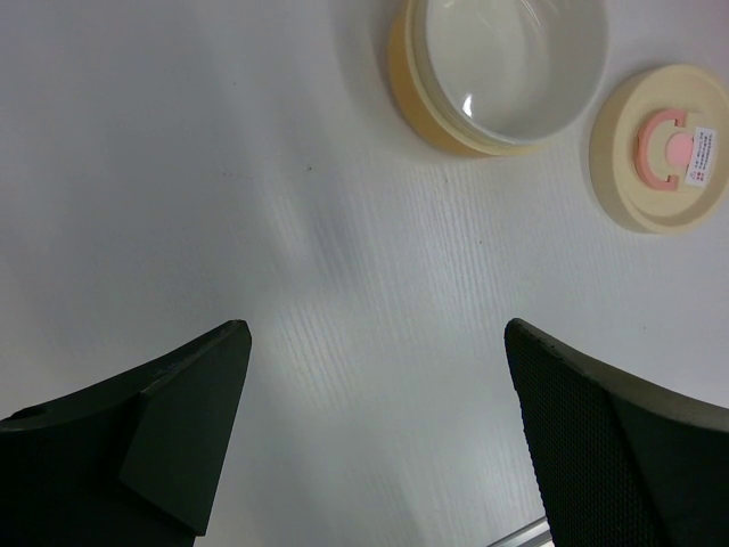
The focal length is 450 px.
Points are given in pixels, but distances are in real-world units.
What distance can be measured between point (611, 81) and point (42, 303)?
374 millimetres

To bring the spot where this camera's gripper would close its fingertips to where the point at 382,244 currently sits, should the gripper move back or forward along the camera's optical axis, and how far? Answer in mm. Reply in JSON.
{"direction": "forward", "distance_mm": 124}

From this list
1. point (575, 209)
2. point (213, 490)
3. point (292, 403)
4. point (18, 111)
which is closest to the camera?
point (213, 490)

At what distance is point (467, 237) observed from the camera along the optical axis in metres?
0.289

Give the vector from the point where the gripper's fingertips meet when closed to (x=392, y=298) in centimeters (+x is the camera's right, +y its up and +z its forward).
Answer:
(1.3, 0.4, 13.1)

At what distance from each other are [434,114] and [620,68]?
0.169m

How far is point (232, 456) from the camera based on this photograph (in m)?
0.265

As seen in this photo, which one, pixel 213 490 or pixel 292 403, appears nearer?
pixel 213 490

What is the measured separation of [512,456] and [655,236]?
0.197 m

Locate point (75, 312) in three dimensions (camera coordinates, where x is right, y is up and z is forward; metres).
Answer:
(-0.155, -0.020, 0.231)

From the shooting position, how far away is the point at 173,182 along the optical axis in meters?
0.236

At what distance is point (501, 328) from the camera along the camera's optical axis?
306 millimetres

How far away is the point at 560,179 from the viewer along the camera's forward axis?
303mm

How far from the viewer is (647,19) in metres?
0.304

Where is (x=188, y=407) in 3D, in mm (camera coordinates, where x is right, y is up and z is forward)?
(-43, -31, 104)

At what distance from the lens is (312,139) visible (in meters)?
0.253

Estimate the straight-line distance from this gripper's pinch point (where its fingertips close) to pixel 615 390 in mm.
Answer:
79

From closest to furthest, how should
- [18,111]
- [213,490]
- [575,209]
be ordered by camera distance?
[213,490]
[18,111]
[575,209]

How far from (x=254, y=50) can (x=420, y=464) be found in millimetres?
276

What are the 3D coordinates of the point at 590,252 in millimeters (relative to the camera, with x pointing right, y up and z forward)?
(158, 16, 318)

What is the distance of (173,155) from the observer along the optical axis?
0.767 ft

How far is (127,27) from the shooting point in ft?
0.722

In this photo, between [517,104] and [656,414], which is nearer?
[656,414]

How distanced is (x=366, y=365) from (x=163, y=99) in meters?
0.189

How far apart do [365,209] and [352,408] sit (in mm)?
126

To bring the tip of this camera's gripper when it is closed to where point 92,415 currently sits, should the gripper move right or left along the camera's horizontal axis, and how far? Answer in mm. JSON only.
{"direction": "left", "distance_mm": 47}

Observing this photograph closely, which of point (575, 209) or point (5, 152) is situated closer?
point (5, 152)
